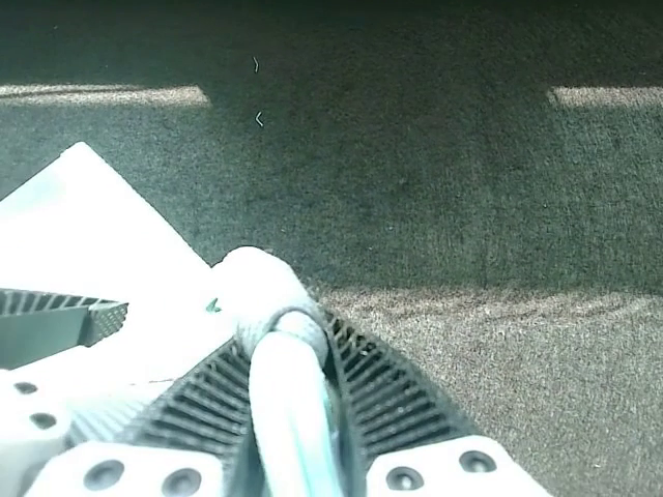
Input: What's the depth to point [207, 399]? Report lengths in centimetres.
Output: From where the picture was taken, point [207, 399] is about 9.2 cm away.
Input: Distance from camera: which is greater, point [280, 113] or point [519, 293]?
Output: Of point [280, 113] and point [519, 293], the more remote from the camera is point [280, 113].
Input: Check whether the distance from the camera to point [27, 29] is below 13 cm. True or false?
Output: false
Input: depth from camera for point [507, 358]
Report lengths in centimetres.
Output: In this image, the depth of point [507, 358] is roughly 19.3 cm.
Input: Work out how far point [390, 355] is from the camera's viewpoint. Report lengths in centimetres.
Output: Point [390, 355] is at a depth of 10.9 cm.
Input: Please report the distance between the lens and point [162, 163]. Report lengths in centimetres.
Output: The distance from the camera to point [162, 163] is 23.8 cm.
